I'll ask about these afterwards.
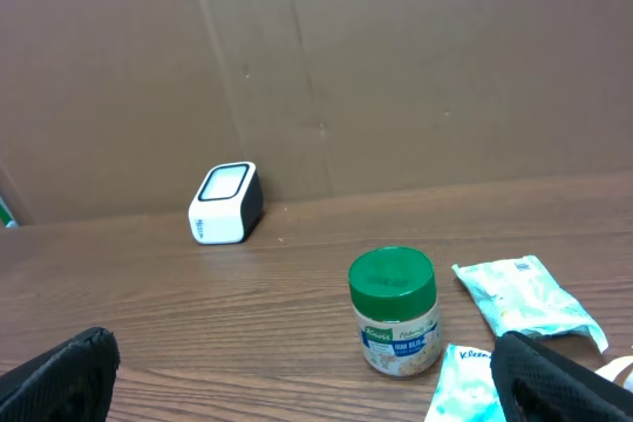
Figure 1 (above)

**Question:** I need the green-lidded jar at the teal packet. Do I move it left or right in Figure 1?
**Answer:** right

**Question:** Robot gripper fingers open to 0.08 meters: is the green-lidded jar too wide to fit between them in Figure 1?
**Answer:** nope

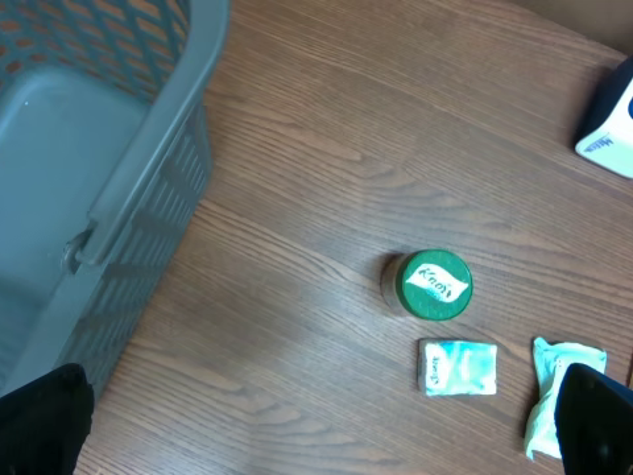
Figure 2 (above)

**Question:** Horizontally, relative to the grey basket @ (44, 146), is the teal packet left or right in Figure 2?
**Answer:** right

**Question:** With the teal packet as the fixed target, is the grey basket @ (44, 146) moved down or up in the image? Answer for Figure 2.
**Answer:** down

